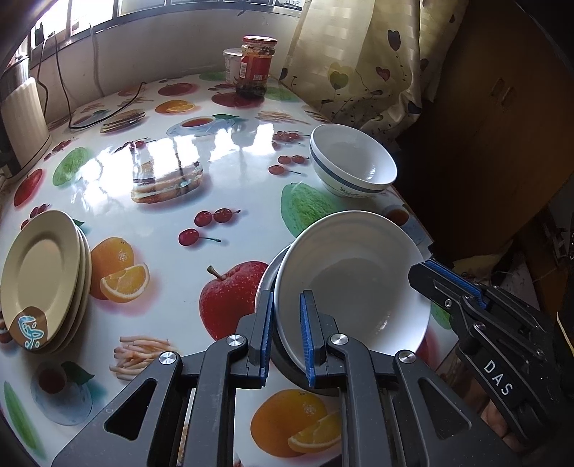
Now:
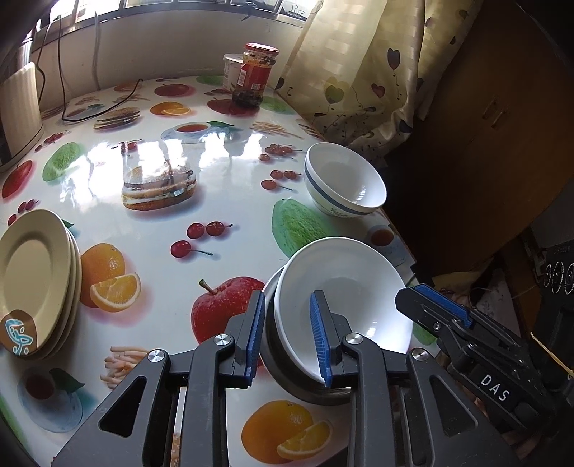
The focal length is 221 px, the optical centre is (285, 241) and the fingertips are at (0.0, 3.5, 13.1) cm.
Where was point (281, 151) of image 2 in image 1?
[288, 137]
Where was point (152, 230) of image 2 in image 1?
[160, 221]
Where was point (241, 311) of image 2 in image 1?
[250, 297]
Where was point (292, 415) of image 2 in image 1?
[305, 405]
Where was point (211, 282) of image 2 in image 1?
[220, 268]
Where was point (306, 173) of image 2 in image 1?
[313, 155]
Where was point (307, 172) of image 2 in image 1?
[313, 154]
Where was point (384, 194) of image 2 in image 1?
[394, 172]
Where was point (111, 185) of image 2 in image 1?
[120, 182]
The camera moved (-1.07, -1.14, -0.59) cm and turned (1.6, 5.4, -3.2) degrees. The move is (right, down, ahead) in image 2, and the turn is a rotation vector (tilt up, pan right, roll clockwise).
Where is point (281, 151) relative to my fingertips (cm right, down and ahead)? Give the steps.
Same point in image 1: (288, 137)
Lens distortion: small
Corrected for the turn = (288, 137) rotated by (-1.6, -5.4, 3.2) degrees = (273, 144)
Shift in x = 273 − 281 = -8 px, too small to triangulate
Depth ≈ 32.9 cm
Right of the camera ≈ -0.7 cm
Down from the camera ≈ -14.3 cm
From the fingertips = (right, down, depth) − fingertips = (-0.7, -14.3, 32.9) − (0.0, 3.5, 13.1) = (-0.7, -17.8, 19.8) cm
Would closing now pinch that exact spot? no
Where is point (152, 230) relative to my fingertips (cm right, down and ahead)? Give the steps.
Same point in image 1: (160, 221)
Lens distortion: too large to triangulate
Depth ≈ 19.2 cm
Right of the camera ≈ -13.3 cm
Down from the camera ≈ -1.1 cm
From the fingertips = (right, down, depth) − fingertips = (-13.3, -1.1, 19.2) − (0.0, 3.5, 13.1) = (-13.3, -4.6, 6.1) cm
Would closing now pinch that exact spot? no
